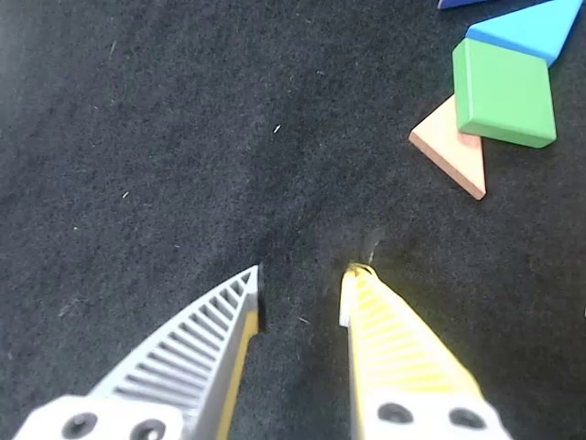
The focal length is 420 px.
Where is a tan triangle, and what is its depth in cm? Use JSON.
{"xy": [454, 150], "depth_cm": 14.7}
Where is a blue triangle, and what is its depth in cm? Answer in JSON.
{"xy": [532, 27], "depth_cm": 15.4}
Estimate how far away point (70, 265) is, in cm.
16.2
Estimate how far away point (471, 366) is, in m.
0.14
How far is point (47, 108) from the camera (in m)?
0.18
